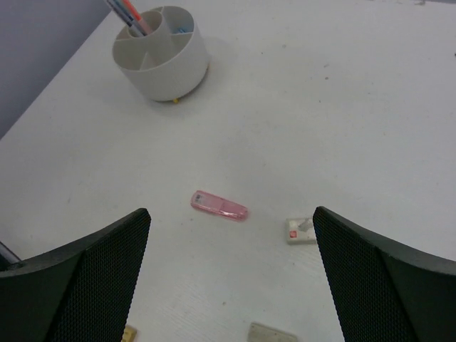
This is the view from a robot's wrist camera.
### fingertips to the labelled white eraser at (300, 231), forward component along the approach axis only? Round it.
9 cm.

